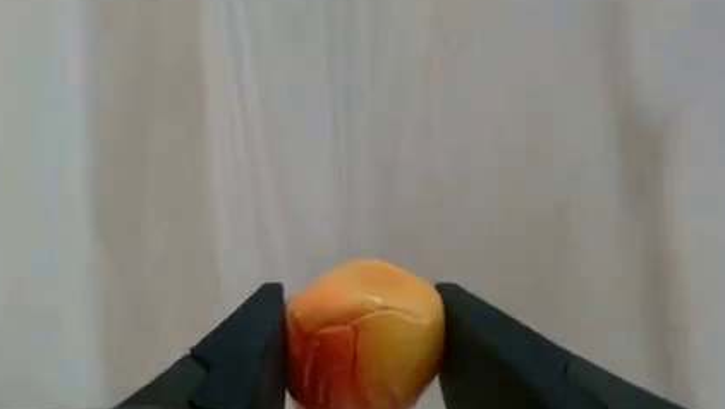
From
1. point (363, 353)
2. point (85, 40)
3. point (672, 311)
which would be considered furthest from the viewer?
point (85, 40)

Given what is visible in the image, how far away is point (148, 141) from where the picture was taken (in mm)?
190

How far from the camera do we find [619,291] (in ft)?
0.574

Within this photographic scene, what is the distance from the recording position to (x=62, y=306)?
0.620 feet

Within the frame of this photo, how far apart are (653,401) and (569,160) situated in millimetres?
121

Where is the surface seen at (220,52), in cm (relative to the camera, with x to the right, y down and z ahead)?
(-4.9, -5.3, 19.0)

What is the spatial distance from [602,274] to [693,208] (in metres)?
0.033

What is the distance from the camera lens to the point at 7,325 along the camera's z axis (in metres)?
0.190

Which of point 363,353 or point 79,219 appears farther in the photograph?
point 79,219

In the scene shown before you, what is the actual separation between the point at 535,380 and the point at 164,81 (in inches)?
6.47

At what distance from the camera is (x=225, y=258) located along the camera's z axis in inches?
7.30

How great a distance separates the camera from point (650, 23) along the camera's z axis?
17.9cm

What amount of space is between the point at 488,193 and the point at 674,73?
6.6cm

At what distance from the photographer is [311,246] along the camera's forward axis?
0.601ft

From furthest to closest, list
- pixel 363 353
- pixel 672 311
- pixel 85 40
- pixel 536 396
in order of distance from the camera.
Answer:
pixel 85 40, pixel 672 311, pixel 363 353, pixel 536 396

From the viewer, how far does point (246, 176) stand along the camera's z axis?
0.611ft

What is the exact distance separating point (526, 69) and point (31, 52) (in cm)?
17.6

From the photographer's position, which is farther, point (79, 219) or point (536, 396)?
point (79, 219)

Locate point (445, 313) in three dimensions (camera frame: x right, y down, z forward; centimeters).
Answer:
(1.4, 1.9, 9.8)

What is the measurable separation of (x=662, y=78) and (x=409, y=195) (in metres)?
0.084

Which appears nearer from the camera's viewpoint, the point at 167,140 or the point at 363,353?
the point at 363,353

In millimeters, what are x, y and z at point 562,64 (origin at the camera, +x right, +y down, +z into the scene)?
(62, -44, 180)

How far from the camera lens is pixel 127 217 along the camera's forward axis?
0.189 m
